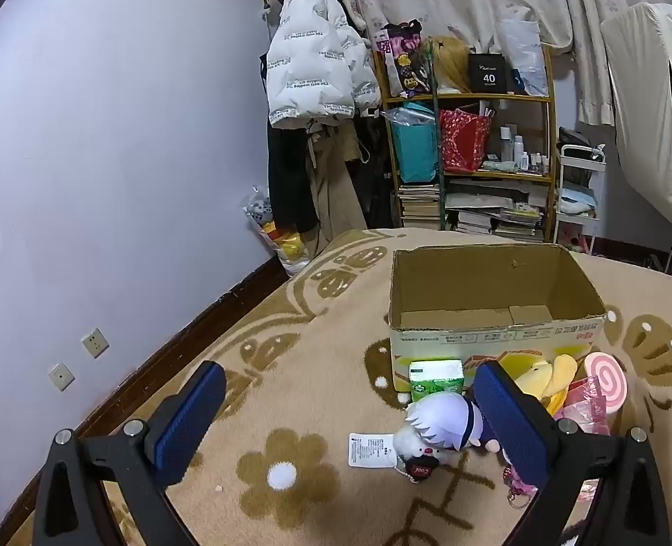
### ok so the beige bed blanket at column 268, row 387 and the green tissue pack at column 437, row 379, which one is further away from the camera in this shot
the beige bed blanket

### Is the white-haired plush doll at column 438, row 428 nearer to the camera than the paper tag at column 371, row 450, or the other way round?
the white-haired plush doll

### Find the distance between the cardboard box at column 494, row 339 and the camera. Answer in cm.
approx. 24.7 centimetres

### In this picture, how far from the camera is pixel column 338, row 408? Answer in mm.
approx. 323 millimetres

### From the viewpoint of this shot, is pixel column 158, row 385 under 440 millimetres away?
no

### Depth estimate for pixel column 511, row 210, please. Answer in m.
approx. 1.053 metres

